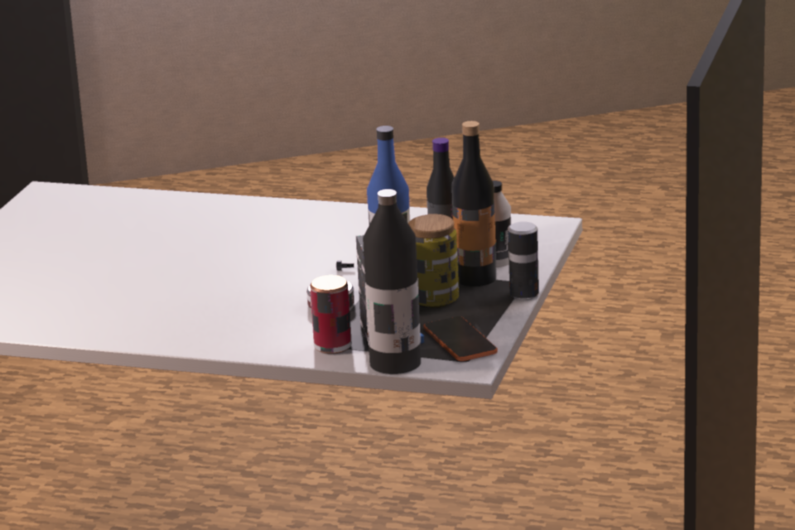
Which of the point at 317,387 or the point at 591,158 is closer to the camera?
the point at 317,387

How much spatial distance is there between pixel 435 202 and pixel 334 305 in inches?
16.70

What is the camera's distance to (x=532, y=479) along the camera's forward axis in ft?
16.556

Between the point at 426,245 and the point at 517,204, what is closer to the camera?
the point at 426,245

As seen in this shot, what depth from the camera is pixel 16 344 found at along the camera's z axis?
4029 millimetres

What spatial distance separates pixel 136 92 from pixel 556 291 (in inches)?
60.53

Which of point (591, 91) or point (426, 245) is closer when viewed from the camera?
point (426, 245)

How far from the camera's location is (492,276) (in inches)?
164.04

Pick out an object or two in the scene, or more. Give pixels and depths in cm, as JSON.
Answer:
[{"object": "can", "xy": [523, 260], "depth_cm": 406.0}, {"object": "bottle", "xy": [392, 290], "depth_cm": 378.2}]

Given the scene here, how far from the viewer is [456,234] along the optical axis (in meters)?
4.138

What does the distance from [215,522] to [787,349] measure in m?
1.536

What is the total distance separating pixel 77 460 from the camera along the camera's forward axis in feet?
17.135

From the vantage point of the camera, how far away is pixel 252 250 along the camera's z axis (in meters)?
4.362

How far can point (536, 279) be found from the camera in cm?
408.6

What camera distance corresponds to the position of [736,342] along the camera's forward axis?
4125mm

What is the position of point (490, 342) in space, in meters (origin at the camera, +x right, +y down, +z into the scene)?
(0.160, 0.133, 3.922)

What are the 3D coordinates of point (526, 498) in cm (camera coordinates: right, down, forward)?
(28.0, 50.8, 497.3)

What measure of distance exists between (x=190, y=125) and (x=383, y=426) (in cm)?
181.5
